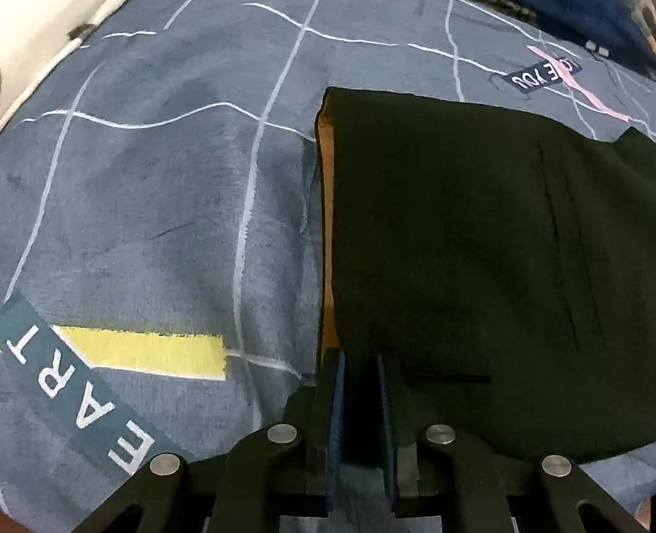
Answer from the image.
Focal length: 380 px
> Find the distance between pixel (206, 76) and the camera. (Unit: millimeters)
208 millimeters.
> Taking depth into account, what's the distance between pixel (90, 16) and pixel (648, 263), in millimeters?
462 millimeters.
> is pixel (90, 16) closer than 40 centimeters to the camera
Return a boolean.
True
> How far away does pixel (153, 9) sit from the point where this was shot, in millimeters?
258 millimeters.
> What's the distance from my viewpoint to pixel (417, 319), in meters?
0.130 meters.
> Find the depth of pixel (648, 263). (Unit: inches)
6.1 inches.
